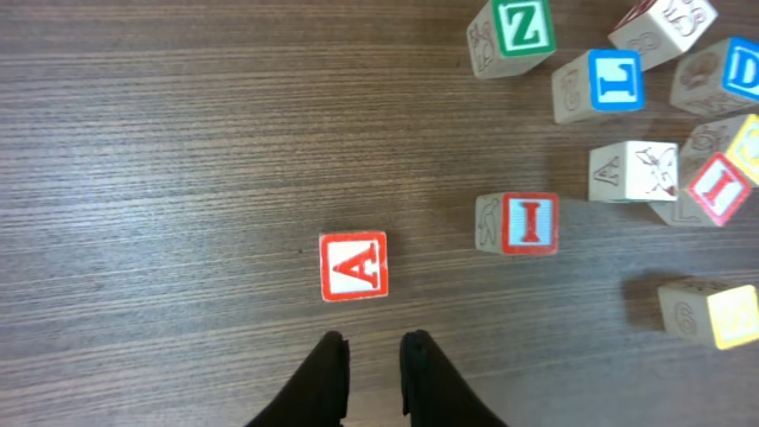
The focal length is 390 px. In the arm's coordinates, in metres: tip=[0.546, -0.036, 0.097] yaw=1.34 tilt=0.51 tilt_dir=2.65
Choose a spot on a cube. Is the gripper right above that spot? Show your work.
Cube: pixel (354, 266)
Spot straight below the gripper: (354, 296)
Error right in the picture ≈ -0.001 m
Error up in the picture ≈ 0.013 m
Picture right, in the arm's axes = (cos(yaw), sin(yaw)) = (cos(1.34), sin(1.34)) = (0.229, 0.973)
Picture up, in the arm's axes = (-sin(yaw), cos(yaw)) = (-0.973, 0.229)
Move = error right × picture right + error up × picture up = -0.001 × (0.229, 0.973) + 0.013 × (-0.973, 0.229) = (-0.013, 0.002) m
New position = tip + move = (0.546, -0.036) + (-0.013, 0.002) = (0.533, -0.034) m
Distance to move = √((-0.013)² + 0.002²) = 0.013 m
Lined up (within 0.02 m)? 0.013 < 0.02, so yes
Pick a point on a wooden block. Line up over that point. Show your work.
Wooden block: pixel (635, 172)
Spot straight below the gripper: (354, 296)
Error right in the picture ≈ 0.142 m
Error up in the picture ≈ 0.059 m
Picture right, in the arm's axes = (cos(yaw), sin(yaw)) = (cos(1.34), sin(1.34)) = (0.229, 0.973)
Picture up, in the arm's axes = (-sin(yaw), cos(yaw)) = (-0.973, 0.229)
Move = error right × picture right + error up × picture up = 0.142 × (0.229, 0.973) + 0.059 × (-0.973, 0.229) = (-0.025, 0.152) m
New position = tip + move = (0.546, -0.036) + (-0.025, 0.152) = (0.521, 0.116) m
Distance to move = √((-0.025)² + 0.152²) = 0.154 m
Already lined up (within 0.02 m)? 0.154 ≥ 0.02, so no
